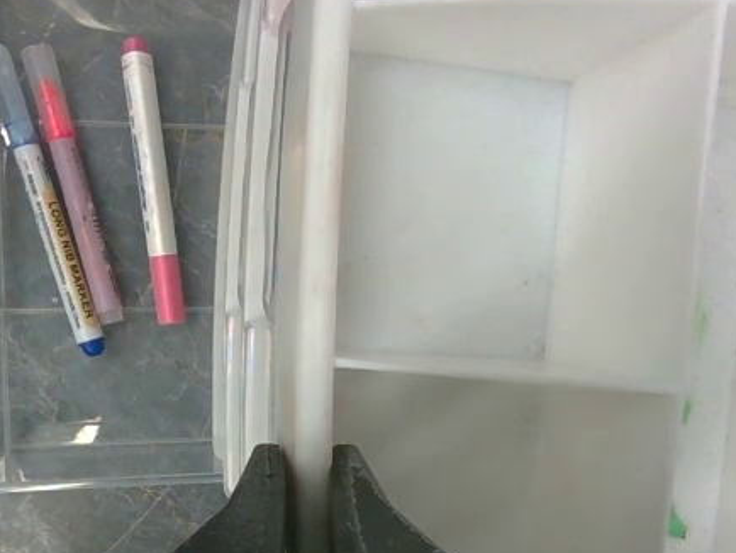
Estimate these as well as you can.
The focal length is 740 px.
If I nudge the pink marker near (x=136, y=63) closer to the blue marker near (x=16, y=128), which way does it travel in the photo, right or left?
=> left
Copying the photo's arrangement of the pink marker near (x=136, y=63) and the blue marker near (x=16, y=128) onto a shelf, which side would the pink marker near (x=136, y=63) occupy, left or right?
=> right
